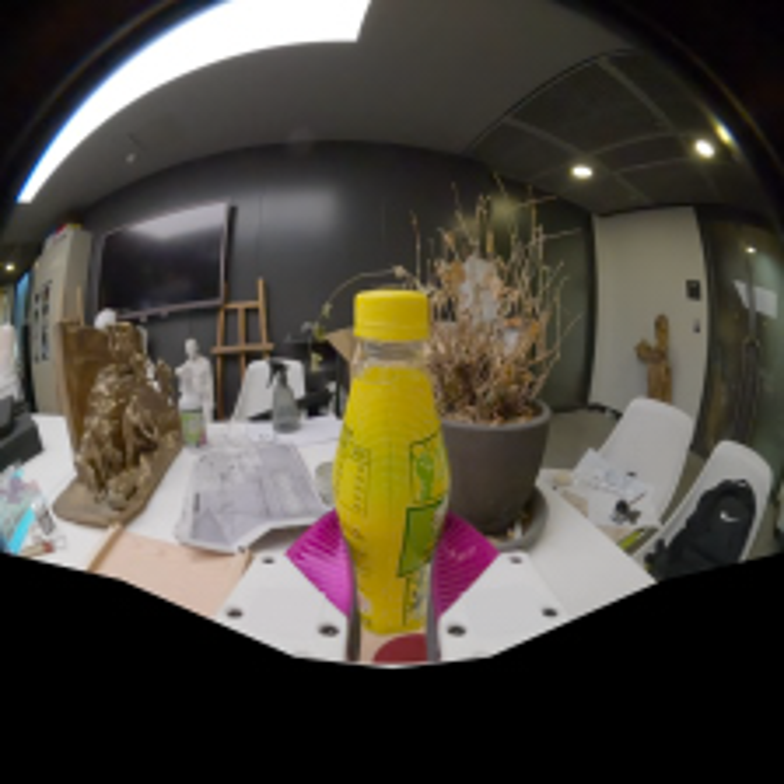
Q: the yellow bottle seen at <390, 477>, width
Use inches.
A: 1.6 inches
